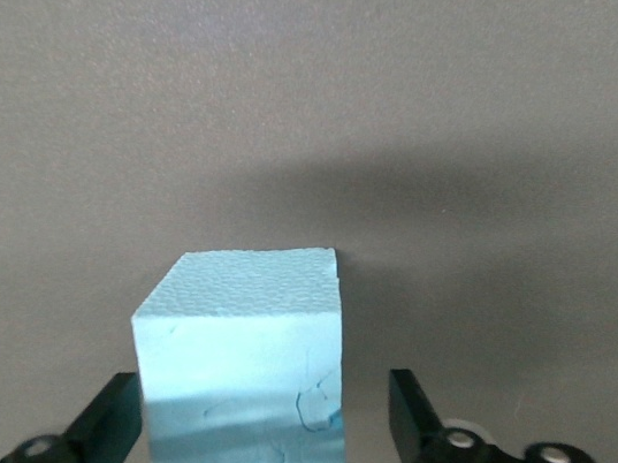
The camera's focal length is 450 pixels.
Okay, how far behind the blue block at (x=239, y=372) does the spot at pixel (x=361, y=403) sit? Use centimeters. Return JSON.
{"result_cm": 7.1}
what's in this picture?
A light blue block on a grey surface, with black gripper fingers on either side of it.
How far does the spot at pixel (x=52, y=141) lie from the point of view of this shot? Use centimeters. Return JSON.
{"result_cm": 16.3}
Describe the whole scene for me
A pale blue block with a textured top and some cracks or marks on its front face sits on a plain grey surface. Two black gripper fingers with metal fasteners come in at the bottom, one on each side of it. Soft shadows fall across the surface to the right.
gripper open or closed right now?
Open
